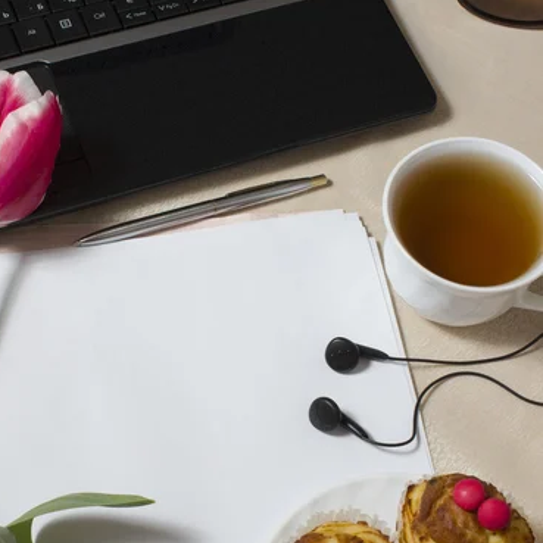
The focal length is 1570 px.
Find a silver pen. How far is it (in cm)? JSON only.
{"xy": [206, 209], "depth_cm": 79.0}
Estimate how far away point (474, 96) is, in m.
0.837
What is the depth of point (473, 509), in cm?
68.7
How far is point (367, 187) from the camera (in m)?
0.809
